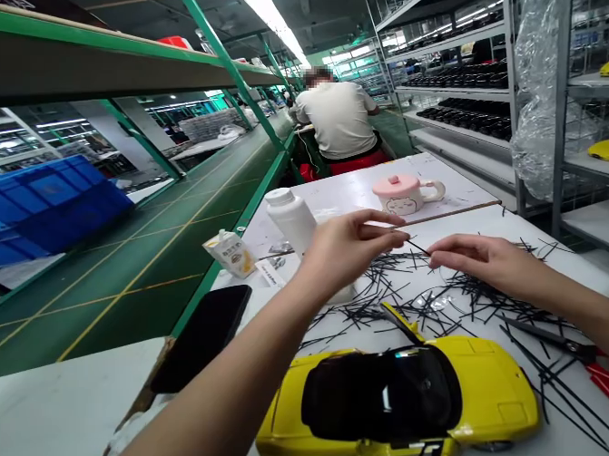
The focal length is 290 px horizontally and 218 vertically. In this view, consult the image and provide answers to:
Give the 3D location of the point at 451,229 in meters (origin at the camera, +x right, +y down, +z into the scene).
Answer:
(0.270, 0.007, 0.496)

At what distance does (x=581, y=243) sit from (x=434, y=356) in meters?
0.928

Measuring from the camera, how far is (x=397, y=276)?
1.455 ft

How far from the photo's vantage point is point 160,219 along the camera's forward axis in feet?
4.011

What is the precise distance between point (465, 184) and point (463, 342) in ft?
1.600

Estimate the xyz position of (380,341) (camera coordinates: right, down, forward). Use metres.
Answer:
(0.094, 0.178, 0.367)

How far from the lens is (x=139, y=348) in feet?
1.711

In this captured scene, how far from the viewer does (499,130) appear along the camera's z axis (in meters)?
1.155

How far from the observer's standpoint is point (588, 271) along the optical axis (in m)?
0.856

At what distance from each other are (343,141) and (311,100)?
13.62 inches

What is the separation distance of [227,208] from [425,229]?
76.6 centimetres

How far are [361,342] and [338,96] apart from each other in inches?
61.02

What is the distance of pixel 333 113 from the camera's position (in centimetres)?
149.7

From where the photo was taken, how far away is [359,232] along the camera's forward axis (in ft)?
0.910

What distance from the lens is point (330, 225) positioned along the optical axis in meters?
0.265

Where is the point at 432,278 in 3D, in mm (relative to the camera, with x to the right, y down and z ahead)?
(187, 98, 412)

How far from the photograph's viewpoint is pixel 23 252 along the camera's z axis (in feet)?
3.855
